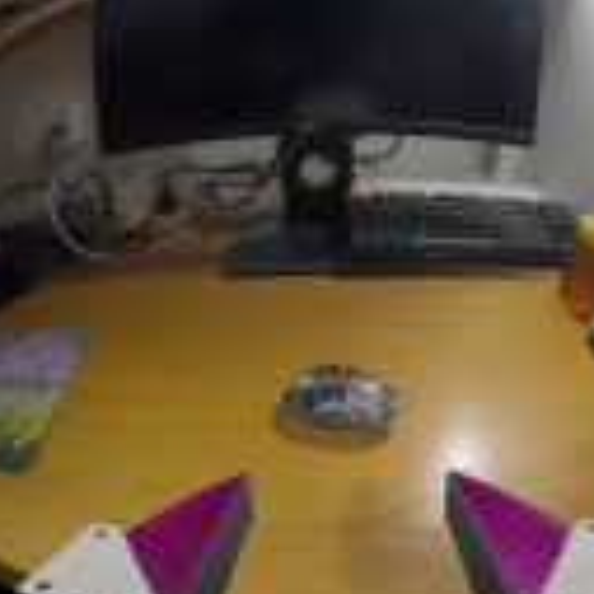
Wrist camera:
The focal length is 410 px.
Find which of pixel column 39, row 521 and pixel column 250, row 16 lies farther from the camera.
pixel column 250, row 16
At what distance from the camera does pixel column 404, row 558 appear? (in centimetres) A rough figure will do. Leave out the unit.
23
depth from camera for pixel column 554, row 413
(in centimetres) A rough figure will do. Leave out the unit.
31
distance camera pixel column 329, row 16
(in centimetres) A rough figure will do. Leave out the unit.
38
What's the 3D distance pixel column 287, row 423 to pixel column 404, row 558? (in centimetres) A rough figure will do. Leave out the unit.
15
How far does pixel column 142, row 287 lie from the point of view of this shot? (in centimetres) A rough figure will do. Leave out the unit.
54
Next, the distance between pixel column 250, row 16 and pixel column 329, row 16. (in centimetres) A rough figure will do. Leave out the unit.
9
